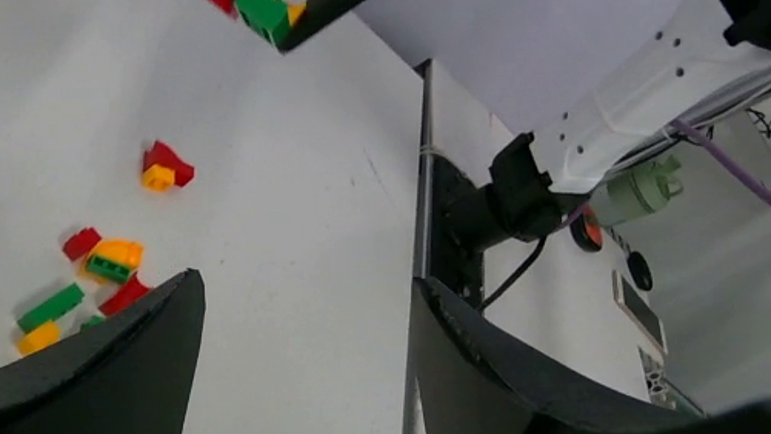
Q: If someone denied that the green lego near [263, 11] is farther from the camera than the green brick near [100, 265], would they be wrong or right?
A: right
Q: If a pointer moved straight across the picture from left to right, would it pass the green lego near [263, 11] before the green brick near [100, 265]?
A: no
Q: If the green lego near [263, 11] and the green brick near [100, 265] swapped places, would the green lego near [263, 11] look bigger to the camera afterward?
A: no
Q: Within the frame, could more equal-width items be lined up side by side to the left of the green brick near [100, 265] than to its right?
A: no
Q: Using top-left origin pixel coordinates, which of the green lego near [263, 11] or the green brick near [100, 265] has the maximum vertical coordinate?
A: the green brick
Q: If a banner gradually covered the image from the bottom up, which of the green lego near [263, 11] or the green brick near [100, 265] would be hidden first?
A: the green brick
